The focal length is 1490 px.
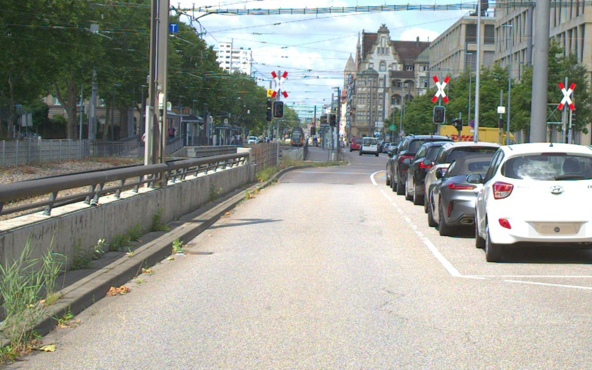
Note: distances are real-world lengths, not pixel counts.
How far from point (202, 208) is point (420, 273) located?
11215 mm

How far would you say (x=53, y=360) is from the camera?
34.0ft

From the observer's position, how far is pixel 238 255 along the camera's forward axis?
20303mm

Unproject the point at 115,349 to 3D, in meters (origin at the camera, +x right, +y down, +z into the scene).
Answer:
(-1.32, 1.20, 11.03)

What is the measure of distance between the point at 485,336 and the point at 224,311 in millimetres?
2662

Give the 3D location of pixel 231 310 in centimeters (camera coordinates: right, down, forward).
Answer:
(-58, 112, 1350)

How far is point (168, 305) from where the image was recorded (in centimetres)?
1383

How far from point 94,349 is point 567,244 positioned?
30.3 ft

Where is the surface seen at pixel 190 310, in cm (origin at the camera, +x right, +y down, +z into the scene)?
(-95, 112, 1346)

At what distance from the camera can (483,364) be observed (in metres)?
10.4

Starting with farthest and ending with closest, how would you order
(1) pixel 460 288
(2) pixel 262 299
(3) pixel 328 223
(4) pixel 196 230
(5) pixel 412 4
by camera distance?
(5) pixel 412 4
(3) pixel 328 223
(4) pixel 196 230
(1) pixel 460 288
(2) pixel 262 299

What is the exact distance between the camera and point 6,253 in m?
12.1

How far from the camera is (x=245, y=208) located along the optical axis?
31796 millimetres

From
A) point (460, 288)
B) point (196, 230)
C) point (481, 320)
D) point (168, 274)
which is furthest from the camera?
point (196, 230)

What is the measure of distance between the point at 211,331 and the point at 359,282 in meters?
4.58

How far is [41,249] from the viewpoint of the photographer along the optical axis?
12.7 meters

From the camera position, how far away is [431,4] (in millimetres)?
58146

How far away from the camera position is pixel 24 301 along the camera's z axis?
10560mm

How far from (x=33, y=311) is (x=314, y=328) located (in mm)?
2679

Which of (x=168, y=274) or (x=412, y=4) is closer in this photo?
(x=168, y=274)

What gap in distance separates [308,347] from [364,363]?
3.04 feet

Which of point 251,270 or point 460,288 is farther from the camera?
point 251,270
